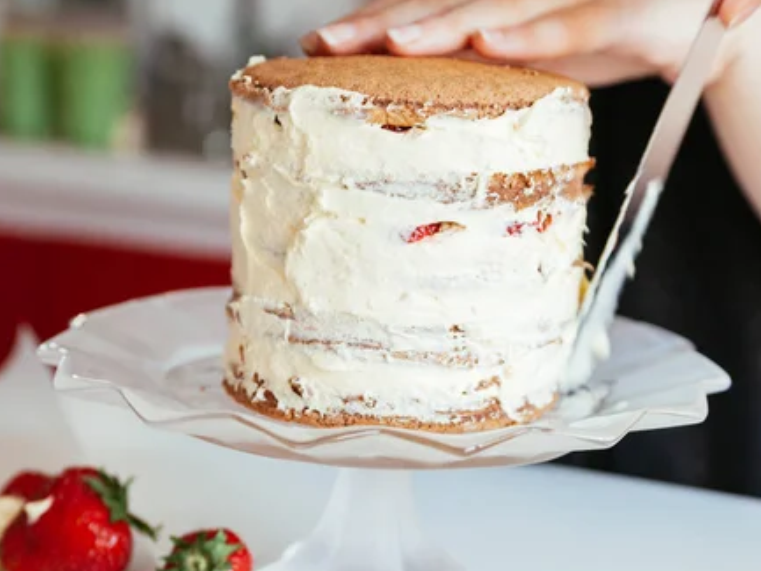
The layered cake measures 152mm across.
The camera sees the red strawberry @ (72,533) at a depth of 914mm.
